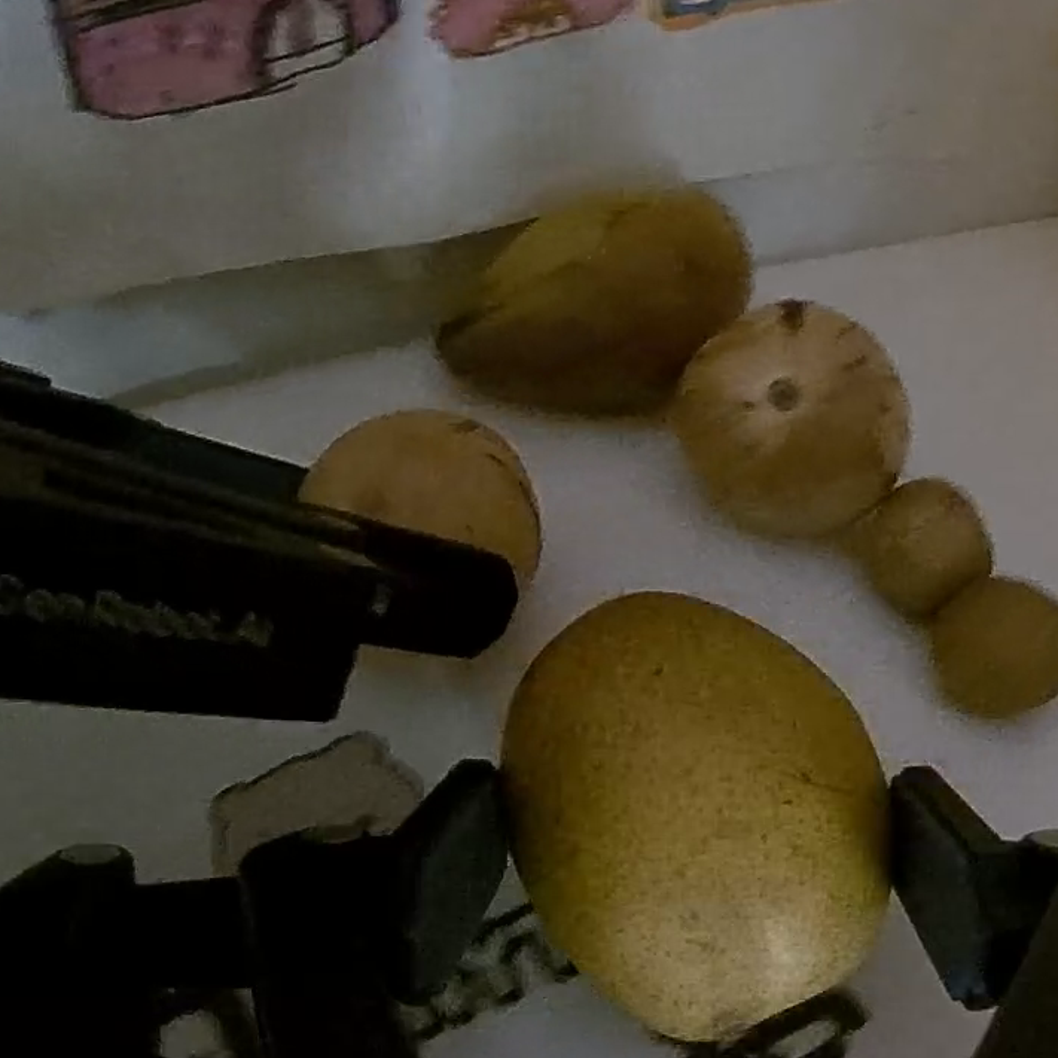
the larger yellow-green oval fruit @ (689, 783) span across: 0.04 m
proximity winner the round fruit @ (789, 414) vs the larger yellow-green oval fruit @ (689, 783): the larger yellow-green oval fruit
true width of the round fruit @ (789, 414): 0.05 m
